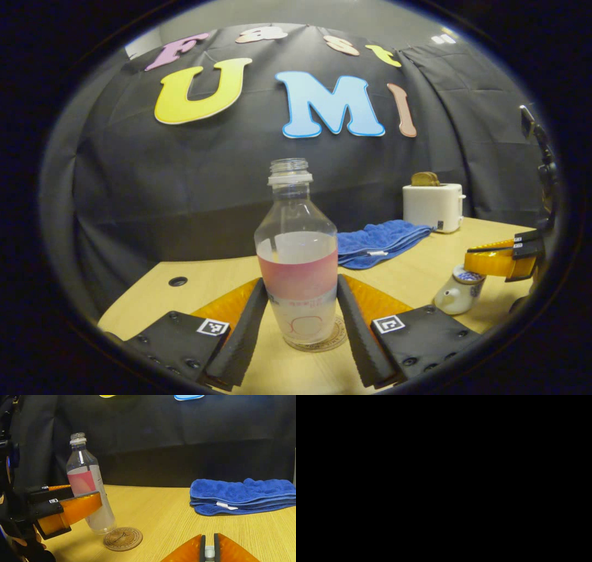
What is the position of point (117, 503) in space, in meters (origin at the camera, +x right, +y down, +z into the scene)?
(-0.112, 0.099, 0.520)

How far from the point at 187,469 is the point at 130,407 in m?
0.402

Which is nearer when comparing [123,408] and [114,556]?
[114,556]

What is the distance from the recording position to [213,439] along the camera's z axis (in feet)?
1.565

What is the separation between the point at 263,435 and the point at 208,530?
1.371 feet

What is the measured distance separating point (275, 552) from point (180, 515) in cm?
24.6

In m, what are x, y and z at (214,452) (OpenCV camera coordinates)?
(0.234, -0.109, 0.489)

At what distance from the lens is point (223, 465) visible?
1.595 feet

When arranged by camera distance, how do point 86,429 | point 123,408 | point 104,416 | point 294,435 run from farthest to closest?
point 86,429, point 104,416, point 123,408, point 294,435

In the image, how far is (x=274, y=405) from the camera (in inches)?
12.87

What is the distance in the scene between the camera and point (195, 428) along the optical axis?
0.499 m

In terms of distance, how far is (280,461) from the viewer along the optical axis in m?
0.373

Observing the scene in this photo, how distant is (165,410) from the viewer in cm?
53.5

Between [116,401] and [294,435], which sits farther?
[116,401]

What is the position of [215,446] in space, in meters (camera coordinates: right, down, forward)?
(0.235, -0.130, 0.482)

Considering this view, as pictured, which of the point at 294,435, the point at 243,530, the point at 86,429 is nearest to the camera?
the point at 243,530

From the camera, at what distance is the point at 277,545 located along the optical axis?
0.153m

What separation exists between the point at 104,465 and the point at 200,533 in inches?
23.92

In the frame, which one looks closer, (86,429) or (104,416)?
(104,416)

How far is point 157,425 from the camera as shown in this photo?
567 millimetres

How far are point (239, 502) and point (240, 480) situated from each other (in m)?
0.209

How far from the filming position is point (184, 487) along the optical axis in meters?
0.582

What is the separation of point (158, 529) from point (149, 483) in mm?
364
